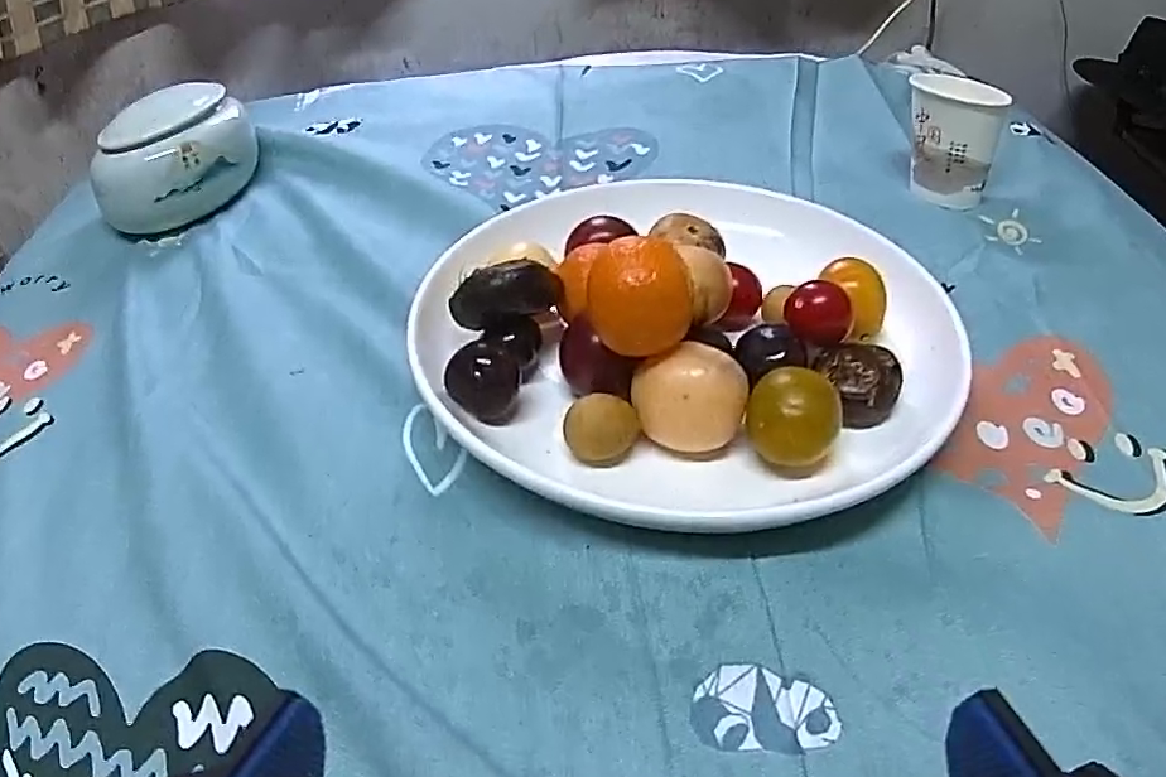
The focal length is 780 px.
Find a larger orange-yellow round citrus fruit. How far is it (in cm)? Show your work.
Position in the image: (642, 297)
Endpoints: (641, 237), (641, 357)
Apparent span = 357 - 237 = 120 px
Physical span ~ 4.6 cm
Distance = focal length * physical span / apparent span = 780 * 4.6 / 120 = 29.9 cm
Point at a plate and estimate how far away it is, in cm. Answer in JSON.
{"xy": [775, 233], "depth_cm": 41.9}
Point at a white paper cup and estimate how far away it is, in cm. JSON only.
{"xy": [958, 114], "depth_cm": 43.4}
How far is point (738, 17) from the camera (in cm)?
105.6
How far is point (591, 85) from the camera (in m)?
0.601
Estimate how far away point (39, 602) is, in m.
0.260
